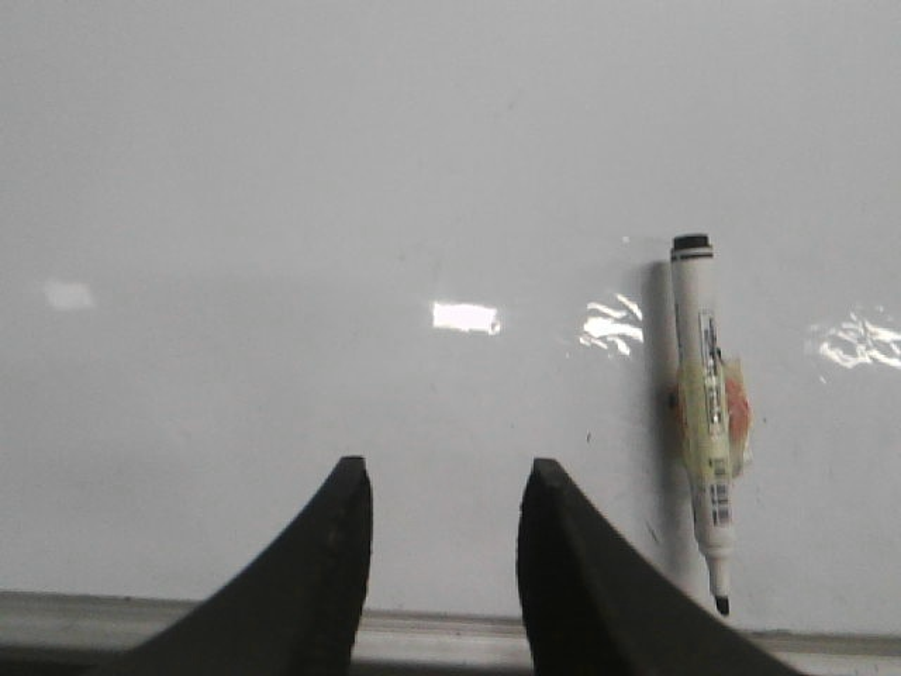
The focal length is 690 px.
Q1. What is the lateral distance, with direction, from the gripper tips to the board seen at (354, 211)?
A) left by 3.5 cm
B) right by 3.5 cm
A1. A) left by 3.5 cm

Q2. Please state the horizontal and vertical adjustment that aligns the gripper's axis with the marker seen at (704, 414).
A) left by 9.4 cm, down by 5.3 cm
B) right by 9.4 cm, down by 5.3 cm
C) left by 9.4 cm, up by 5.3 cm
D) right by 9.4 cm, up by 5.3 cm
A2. B) right by 9.4 cm, down by 5.3 cm

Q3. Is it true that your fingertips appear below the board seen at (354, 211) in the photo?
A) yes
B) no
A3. A) yes

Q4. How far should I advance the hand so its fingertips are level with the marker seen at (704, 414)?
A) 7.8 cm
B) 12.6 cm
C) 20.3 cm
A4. B) 12.6 cm

